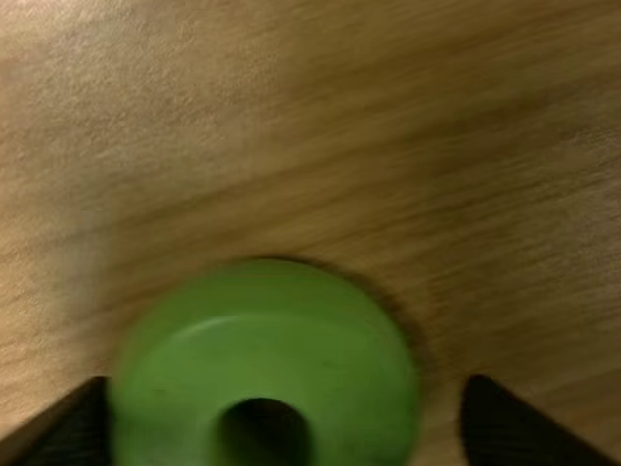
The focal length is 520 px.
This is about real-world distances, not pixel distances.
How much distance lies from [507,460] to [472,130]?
0.050 m

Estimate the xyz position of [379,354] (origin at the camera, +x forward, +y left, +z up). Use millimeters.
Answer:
(80, -11, -19)

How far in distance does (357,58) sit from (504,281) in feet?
0.158

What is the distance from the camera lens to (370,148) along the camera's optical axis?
8.7cm

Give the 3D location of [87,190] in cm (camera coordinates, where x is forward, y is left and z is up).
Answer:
(8.5, 3.8, 0.7)

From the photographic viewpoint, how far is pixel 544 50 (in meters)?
0.084

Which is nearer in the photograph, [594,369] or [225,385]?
[225,385]

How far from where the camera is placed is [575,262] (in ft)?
0.314

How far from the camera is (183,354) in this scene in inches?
3.03

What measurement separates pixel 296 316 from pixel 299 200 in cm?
2.1

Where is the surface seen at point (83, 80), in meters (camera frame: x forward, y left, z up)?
(0.080, 0.036, 0.024)

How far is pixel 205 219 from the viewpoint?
0.089 m

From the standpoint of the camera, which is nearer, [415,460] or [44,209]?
[44,209]

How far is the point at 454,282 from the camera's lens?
9.5 cm

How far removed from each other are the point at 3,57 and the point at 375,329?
7.3 cm

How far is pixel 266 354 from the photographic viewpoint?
77 millimetres

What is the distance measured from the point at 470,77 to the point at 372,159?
0.020 m

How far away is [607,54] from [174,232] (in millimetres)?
77

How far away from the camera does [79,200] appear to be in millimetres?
86

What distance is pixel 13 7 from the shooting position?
0.249ft

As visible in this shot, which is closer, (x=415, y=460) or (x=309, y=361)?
(x=309, y=361)
